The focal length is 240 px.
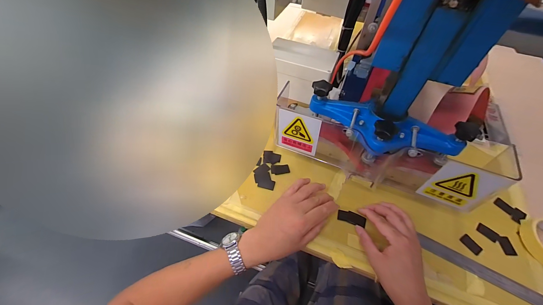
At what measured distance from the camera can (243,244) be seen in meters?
0.416

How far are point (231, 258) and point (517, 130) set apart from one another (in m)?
1.108

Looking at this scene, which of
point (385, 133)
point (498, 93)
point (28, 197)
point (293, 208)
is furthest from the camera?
point (28, 197)

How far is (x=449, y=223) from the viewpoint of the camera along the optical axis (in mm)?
462

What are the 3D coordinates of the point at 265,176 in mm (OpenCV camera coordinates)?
(-14, 52, 519)

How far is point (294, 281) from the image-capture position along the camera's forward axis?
69.9 cm

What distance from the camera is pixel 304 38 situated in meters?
0.933

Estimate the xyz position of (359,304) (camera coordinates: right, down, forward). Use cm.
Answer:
(21.7, 37.6, 58.1)

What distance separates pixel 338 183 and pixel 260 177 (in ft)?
0.562

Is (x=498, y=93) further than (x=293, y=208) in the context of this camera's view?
Yes

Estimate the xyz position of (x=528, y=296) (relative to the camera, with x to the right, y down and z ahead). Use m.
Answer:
(0.424, 0.238, 0.389)

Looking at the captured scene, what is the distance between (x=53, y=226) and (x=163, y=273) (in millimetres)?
1153

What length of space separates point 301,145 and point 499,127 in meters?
0.545

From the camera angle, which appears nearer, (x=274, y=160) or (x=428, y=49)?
(x=428, y=49)

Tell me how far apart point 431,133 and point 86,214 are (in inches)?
61.17

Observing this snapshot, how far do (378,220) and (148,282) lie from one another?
415 millimetres

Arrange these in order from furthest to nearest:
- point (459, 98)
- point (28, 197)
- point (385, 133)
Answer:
point (28, 197) → point (459, 98) → point (385, 133)

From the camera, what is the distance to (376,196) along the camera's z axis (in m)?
0.510

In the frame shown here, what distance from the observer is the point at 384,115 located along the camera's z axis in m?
0.384

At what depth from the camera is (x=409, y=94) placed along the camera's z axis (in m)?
0.350

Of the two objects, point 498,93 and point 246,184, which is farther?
point 498,93

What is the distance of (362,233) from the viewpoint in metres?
0.431

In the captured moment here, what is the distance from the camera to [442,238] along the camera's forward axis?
45.3 centimetres
